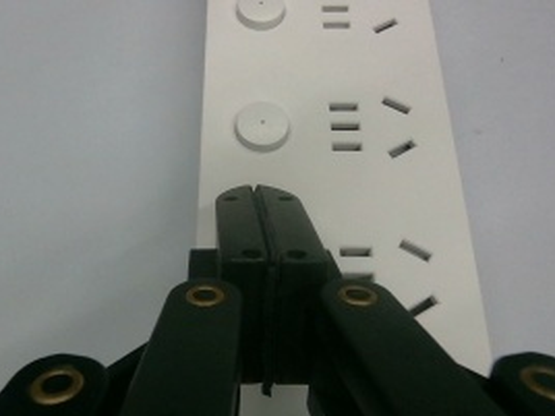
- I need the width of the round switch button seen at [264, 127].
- 1.5cm
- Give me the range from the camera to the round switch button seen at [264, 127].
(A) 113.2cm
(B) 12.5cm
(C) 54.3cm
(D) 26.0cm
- B
